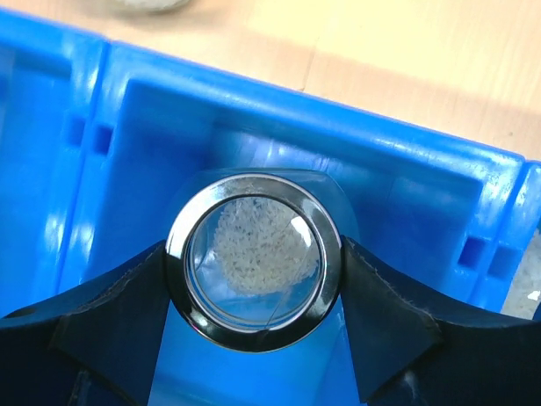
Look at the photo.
Tell me how far into the scene the surface at (327, 189) sits, measured from the camera. Round it.
22 cm, roughly.
What's the camera depth reading for the surface at (395, 282)? Round it.
I'd estimate 9 cm.
Find the distance between the surface at (196, 78) and the camera. Round it.
The surface at (196, 78) sits about 12 cm away.
How distant is the surface at (395, 282) from the surface at (162, 282)? Round it.
That's roughly 9 cm.
